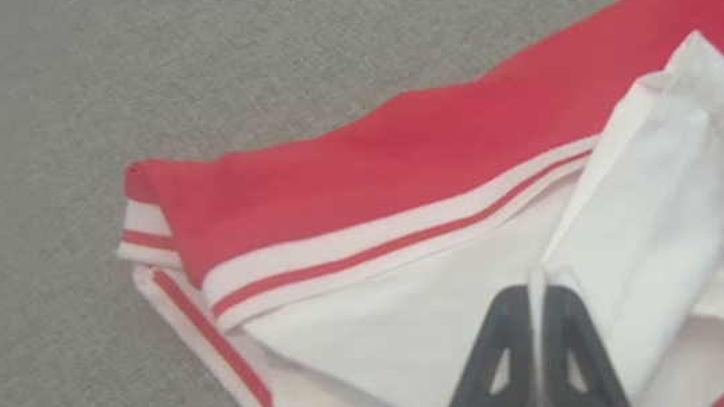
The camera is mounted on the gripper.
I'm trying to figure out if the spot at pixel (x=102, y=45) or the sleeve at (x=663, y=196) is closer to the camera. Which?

I'd say the sleeve at (x=663, y=196).

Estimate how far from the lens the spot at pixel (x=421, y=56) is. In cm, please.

23.7 centimeters or so.

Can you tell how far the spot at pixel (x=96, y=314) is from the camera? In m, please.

0.204 meters, roughly.

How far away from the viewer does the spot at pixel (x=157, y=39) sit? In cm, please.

Maybe 27.5 centimeters.

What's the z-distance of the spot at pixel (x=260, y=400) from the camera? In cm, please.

Looks like 17.5 centimeters.

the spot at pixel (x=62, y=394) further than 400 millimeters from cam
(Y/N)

N

